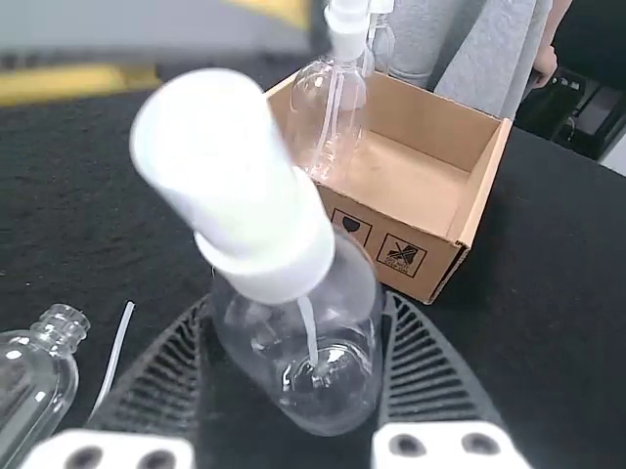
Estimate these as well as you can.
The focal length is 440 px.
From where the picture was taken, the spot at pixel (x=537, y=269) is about 28 cm away.
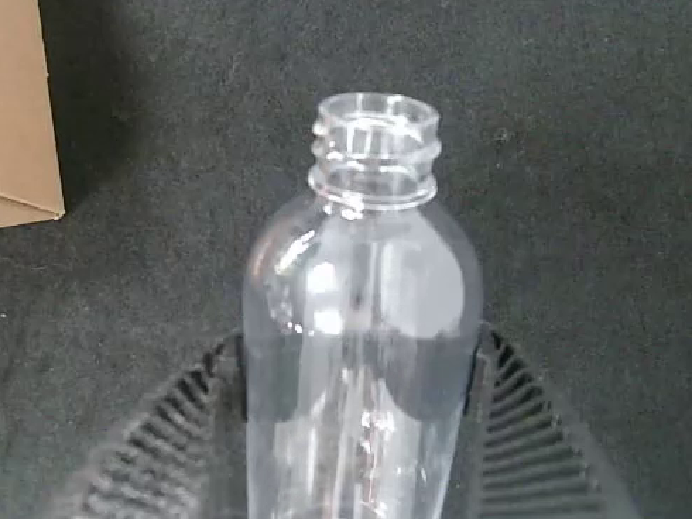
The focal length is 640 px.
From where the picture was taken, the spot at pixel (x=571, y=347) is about 21 cm away.
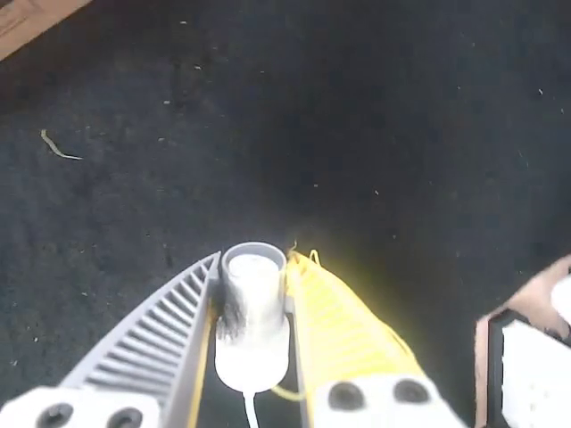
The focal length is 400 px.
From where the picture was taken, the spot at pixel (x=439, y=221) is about 22 cm away.
